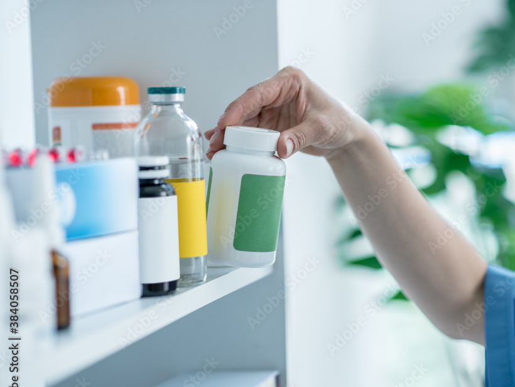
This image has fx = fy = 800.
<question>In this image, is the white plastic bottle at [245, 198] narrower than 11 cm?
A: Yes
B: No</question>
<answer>A</answer>
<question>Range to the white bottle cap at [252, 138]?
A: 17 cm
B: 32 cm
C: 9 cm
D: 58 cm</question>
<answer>D</answer>
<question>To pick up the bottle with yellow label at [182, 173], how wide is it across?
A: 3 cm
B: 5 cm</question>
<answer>B</answer>
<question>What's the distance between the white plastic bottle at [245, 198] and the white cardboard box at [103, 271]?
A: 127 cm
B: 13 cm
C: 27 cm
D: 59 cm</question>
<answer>B</answer>
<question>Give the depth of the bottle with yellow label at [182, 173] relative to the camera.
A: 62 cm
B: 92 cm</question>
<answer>A</answer>
